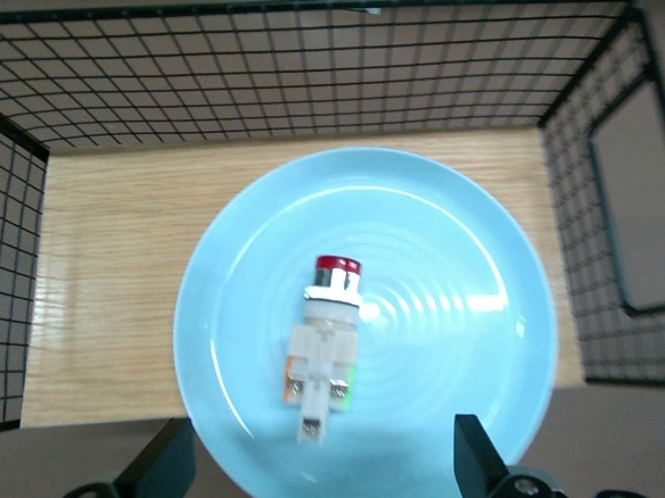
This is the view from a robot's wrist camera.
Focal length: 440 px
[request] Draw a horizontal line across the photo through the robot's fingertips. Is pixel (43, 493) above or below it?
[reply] Below.
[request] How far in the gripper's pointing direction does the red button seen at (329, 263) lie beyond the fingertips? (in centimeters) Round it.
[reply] About 7 cm.
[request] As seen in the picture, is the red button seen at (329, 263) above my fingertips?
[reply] Yes.
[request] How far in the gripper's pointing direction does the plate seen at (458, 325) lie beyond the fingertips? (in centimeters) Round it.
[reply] About 8 cm.
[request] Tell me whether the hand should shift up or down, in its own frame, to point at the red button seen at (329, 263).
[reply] Up.
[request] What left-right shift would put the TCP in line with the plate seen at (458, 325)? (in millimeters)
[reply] Right: 67 mm.
